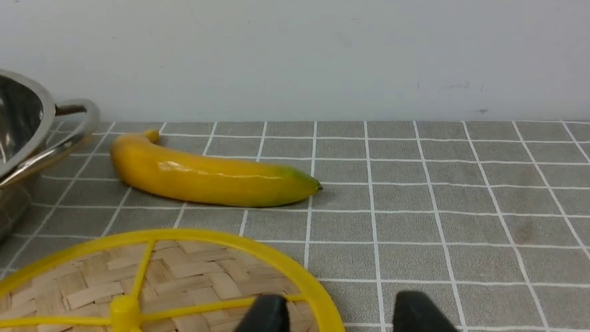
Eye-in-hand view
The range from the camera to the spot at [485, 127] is 0.58 m.
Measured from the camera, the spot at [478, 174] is 0.50 m away.
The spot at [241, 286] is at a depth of 0.35 m.
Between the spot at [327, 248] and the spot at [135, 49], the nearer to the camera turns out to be the spot at [327, 248].
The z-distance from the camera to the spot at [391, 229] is 0.44 m.
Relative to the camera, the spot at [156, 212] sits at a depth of 0.46 m.
